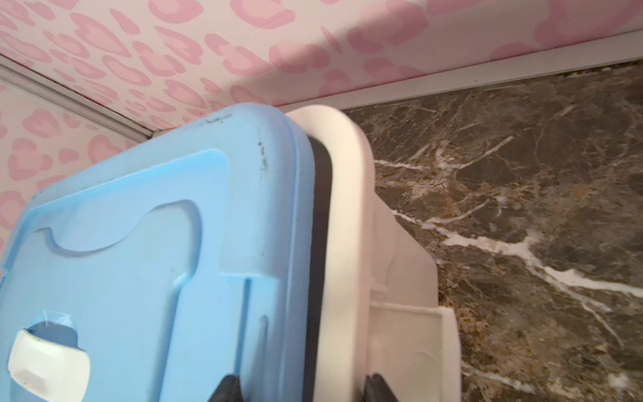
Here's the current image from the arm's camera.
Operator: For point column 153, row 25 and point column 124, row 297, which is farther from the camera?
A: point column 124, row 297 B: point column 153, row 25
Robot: B
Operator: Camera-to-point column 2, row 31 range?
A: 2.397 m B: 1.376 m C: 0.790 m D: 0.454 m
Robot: D
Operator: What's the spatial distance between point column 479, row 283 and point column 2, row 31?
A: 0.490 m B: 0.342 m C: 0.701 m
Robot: C
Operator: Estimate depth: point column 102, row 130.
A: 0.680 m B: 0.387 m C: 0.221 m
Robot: A
